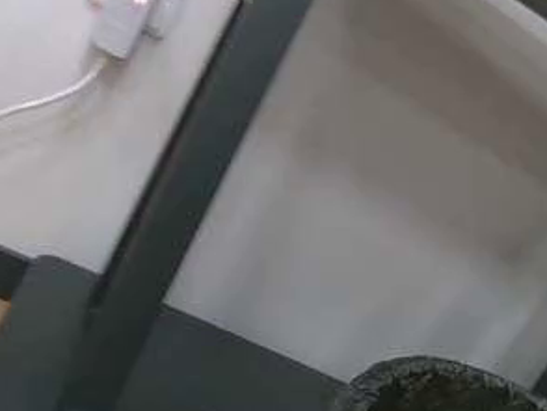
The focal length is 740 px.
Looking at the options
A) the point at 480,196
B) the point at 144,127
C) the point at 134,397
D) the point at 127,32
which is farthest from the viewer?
the point at 480,196

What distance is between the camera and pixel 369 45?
2.732ft

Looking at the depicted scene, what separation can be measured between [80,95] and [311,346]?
16.33 inches

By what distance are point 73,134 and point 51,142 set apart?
0.084ft

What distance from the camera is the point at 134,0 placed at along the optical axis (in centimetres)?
74.8

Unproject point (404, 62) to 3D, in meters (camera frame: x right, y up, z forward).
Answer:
(0.147, 0.158, 0.844)

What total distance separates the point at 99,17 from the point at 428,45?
1.163ft

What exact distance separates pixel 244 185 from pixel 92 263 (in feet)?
0.656

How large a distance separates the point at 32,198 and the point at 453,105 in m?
0.490

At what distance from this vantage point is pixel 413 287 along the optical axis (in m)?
0.935

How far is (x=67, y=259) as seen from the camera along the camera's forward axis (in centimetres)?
85.7

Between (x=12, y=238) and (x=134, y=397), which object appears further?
(x=12, y=238)

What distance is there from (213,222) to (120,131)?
14.8 centimetres

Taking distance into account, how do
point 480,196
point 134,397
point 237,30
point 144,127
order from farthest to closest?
point 480,196, point 144,127, point 134,397, point 237,30

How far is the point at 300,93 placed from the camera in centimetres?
84.1

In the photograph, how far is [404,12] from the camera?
826 mm

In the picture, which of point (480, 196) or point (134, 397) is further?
point (480, 196)

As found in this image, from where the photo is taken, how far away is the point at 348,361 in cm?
95.7

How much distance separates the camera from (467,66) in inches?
33.57

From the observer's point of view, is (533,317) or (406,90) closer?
(406,90)

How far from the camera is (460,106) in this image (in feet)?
2.844

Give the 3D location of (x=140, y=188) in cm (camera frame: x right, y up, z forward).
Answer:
(-15.0, 1.7, 84.5)

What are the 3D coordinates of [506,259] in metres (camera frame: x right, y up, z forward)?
(0.301, -0.070, 0.938)
